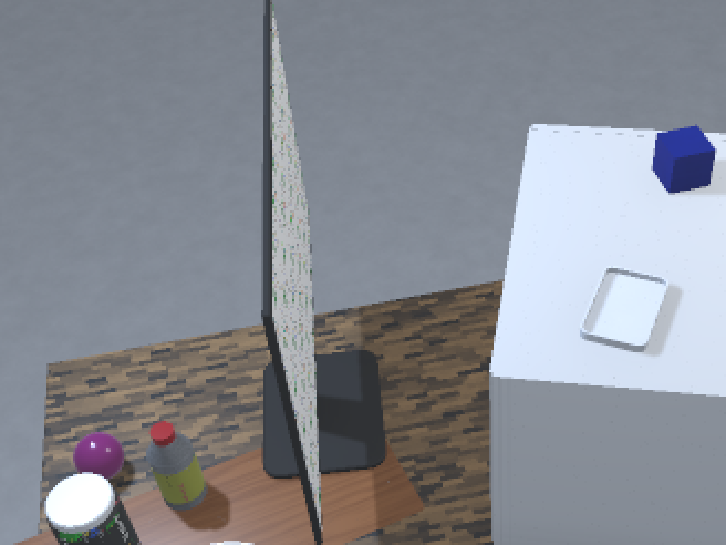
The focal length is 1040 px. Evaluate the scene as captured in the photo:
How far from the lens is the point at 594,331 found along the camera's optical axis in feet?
3.619

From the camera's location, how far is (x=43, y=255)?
9.081ft

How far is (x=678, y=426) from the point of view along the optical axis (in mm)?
1066

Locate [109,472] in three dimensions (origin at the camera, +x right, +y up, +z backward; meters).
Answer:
(-0.340, -0.269, -1.398)

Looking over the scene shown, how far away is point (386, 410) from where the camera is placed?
147.1 cm

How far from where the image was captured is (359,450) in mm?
1410

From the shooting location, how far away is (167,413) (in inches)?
59.42

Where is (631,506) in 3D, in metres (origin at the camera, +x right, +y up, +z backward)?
(0.314, -0.272, -1.176)

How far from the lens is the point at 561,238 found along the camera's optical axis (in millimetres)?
1224

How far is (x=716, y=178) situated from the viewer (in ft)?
4.200

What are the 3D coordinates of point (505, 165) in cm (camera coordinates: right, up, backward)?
(39.5, 29.5, -287.7)

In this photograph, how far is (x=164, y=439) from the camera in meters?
1.301
